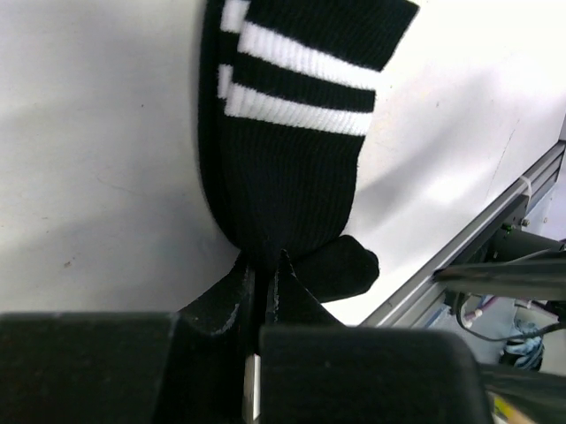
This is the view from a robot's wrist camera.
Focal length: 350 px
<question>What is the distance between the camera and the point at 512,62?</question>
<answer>297mm</answer>
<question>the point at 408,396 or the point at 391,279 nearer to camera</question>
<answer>the point at 408,396</answer>
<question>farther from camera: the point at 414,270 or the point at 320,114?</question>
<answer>the point at 414,270</answer>
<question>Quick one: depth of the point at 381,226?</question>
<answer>228mm</answer>
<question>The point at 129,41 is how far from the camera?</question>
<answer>98mm</answer>
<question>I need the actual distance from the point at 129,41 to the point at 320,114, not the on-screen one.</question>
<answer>72mm</answer>
